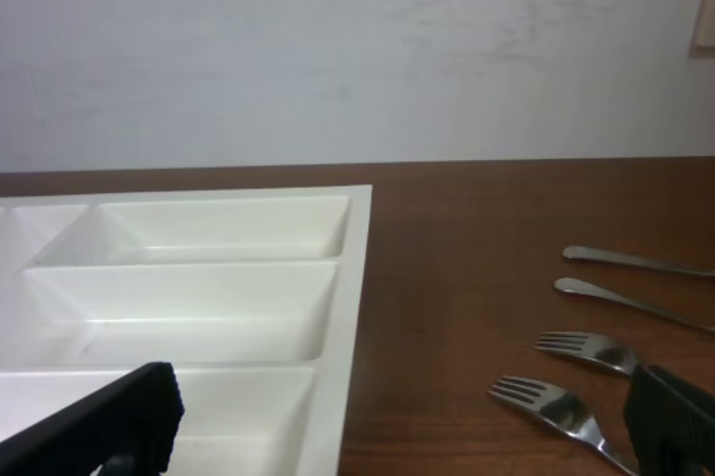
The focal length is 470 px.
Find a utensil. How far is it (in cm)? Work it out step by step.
Position in the image: (553, 406)
Edge pixels: (562, 433), (581, 401)
Span in pixels = sqrt((581 - 562)^2 + (433 - 401)^2) = 37 px
Actual span ≈ 2.2 cm
Depth = focal length * actual span / span in pixels = 470 * 2.2 / 37 = 27.9 cm
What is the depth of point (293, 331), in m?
0.349
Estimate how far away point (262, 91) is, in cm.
58.5
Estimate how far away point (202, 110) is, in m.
0.597
